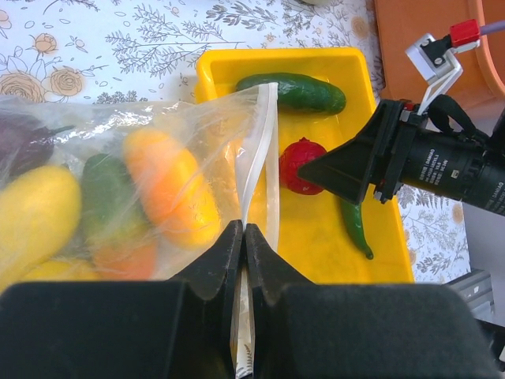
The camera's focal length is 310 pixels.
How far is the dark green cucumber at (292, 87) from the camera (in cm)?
36.6
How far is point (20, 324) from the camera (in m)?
0.031
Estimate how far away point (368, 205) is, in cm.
44.6
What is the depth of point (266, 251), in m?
0.103
